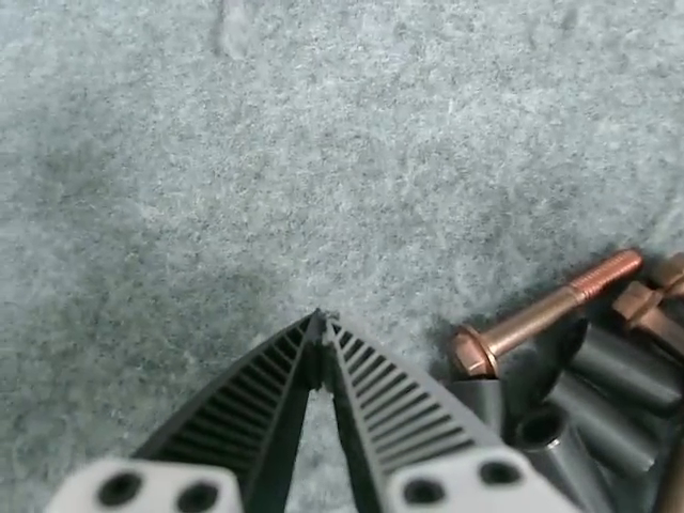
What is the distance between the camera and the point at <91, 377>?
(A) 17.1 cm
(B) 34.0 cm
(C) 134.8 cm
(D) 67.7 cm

A

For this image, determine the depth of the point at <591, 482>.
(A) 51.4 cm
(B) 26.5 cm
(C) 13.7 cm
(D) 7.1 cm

C

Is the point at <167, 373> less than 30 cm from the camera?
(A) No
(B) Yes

B

